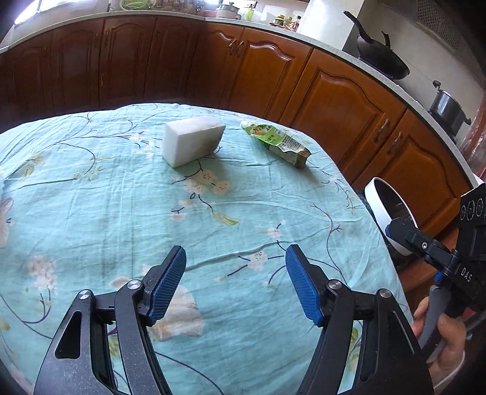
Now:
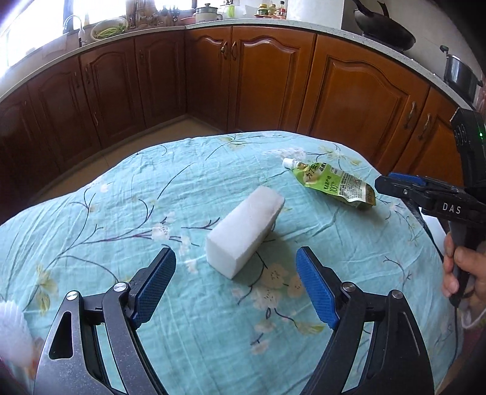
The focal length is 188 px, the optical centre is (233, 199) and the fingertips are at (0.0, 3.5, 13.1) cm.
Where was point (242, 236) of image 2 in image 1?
[186, 128]
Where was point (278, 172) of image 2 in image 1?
[234, 128]
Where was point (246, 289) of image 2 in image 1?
[182, 177]
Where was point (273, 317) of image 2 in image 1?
[195, 200]
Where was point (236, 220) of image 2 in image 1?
[186, 122]
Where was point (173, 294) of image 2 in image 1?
[129, 169]
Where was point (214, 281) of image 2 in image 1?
[161, 166]
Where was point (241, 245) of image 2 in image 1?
[183, 130]
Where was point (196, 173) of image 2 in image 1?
[173, 115]
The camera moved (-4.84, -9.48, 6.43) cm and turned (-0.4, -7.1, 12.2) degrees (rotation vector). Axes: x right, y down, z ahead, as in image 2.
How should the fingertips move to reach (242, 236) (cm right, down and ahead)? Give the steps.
Match in image 1: (186, 128)
Lens distortion: small
Corrected for the turn = (186, 128) rotated by (0.4, 7.1, -12.2) degrees = (196, 137)
Disparity in y = 137 - 236 = -99 px
Pixels from centre = 137 - 199 = -62 px
Depth = (focal length * move down - pixels from centre * move ahead) / disparity = (188 * (-9.48) - (-62) * 6.43) / (-99) = (-1782.24 - (-398.66)) / (-99) = -1383.58 / (-99) = 14.0 cm
Right of the camera = (x - centre x) * depth / focal length = (242 - 233) * 14.0 / 188 = 0.7 cm
Down from the camera = (y - centre y) * depth / focal length = (236 - 199) * 14.0 / 188 = 2.8 cm
From the fingertips = (right, down, depth) - fingertips = (0.7, 2.8, 14.0) - (0.0, 3.5, 13.1) = (0.7, -0.7, 0.9) cm
If I closed now, would that point be between the fingertips? maybe
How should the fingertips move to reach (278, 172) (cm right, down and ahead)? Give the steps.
Match in image 1: (234, 128)
Lens distortion: too large to triangulate
Estimated depth ≈ 25.6 cm
Right of the camera ≈ 6.3 cm
Down from the camera ≈ -3.8 cm
From the fingertips = (right, down, depth) - fingertips = (6.3, -3.8, 25.6) - (0.0, 3.5, 13.1) = (6.3, -7.3, 12.5) cm
If I closed now, would that point be between the fingertips? no
